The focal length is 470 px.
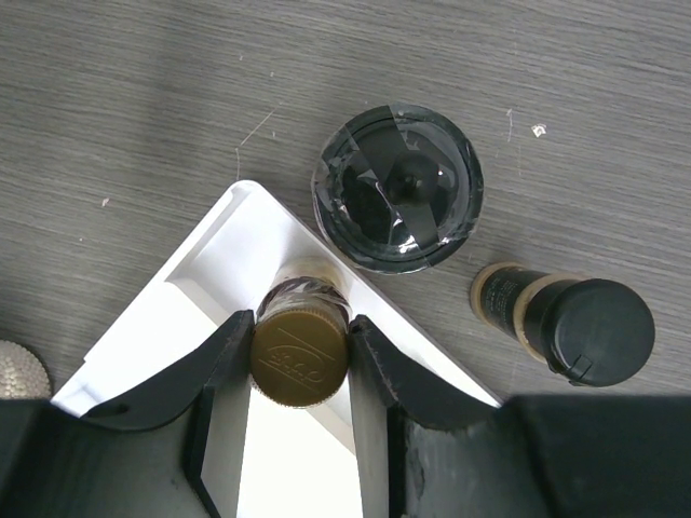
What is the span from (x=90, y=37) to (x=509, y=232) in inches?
10.92

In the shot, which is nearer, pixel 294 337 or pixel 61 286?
pixel 294 337

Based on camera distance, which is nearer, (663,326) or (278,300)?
(278,300)

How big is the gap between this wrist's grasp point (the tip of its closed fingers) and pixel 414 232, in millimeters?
54

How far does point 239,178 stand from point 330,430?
0.158 m

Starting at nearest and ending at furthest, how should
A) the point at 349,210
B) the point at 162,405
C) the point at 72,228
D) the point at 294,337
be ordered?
the point at 162,405 < the point at 294,337 < the point at 349,210 < the point at 72,228

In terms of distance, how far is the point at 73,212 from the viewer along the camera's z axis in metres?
0.276

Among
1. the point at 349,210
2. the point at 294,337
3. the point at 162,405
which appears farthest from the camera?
the point at 349,210

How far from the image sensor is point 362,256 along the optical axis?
17.3cm

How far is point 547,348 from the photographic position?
7.29 inches

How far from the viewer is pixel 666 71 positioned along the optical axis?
0.918ft

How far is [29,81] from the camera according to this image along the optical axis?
0.271 metres

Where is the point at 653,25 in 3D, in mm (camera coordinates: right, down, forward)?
(173, -132, 278)

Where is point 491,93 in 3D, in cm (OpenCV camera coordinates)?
(8.4, -9.6, 27.8)

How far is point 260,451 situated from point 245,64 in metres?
0.235

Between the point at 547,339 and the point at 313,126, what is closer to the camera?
the point at 547,339

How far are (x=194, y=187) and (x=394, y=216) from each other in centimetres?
15.5

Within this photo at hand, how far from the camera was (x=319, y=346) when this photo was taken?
5.06 inches

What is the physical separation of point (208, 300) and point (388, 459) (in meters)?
0.215

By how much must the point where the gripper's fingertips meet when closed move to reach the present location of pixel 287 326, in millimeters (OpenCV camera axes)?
(-1, -1, -20)

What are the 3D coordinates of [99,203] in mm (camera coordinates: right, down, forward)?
(-152, -34, 276)

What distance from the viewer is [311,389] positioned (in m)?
0.129

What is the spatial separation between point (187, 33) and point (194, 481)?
274 mm

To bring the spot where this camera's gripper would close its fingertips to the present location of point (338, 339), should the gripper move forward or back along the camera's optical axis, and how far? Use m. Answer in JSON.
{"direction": "back", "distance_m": 0.019}

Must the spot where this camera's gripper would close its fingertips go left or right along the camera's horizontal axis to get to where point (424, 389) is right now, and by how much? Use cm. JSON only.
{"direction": "right", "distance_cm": 2.9}

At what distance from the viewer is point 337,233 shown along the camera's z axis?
0.569ft

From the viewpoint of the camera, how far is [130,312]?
0.787ft
